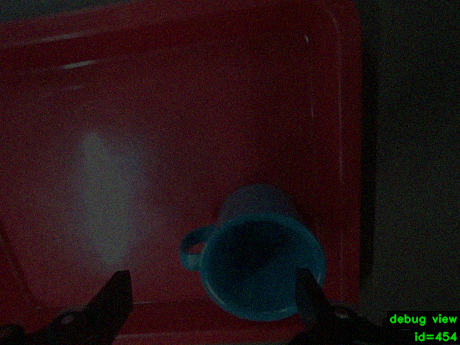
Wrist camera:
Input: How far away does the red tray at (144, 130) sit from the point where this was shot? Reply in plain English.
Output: I'd estimate 215 millimetres.
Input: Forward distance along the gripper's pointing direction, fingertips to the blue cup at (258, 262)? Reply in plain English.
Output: Around 67 millimetres forward.
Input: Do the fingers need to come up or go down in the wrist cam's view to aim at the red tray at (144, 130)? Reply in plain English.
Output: The answer is up.
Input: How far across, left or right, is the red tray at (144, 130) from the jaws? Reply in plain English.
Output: 59 millimetres left, more or less.
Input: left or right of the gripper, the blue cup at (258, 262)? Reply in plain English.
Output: Confirmed: right.
